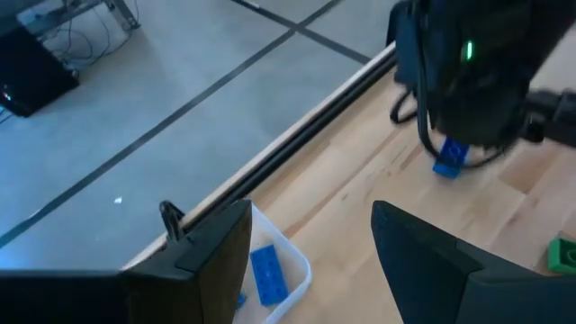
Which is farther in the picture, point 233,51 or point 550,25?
point 233,51

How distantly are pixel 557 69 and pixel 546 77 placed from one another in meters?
0.026

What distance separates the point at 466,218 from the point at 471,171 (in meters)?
0.071

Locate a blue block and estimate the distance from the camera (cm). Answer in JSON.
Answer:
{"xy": [269, 274], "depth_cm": 34.7}

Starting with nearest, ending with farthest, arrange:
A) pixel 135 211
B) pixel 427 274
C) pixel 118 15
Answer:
pixel 427 274 < pixel 135 211 < pixel 118 15

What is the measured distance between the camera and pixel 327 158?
45.0 centimetres

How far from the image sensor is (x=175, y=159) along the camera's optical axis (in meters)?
1.665

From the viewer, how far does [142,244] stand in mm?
1406

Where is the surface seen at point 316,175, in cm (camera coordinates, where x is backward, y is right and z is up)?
(-43.8, 3.9, -1.6)

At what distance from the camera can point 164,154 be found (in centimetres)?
170.1

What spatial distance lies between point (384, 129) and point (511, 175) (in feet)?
0.587

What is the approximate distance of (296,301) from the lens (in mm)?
348

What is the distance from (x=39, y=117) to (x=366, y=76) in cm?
253.8

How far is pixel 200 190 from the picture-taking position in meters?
1.515

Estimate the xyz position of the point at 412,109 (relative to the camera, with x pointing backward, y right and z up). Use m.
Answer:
(-0.471, 0.199, 0.090)

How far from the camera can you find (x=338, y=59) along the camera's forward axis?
1.876 meters

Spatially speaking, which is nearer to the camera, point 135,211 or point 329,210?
point 329,210

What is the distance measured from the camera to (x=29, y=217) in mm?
1627
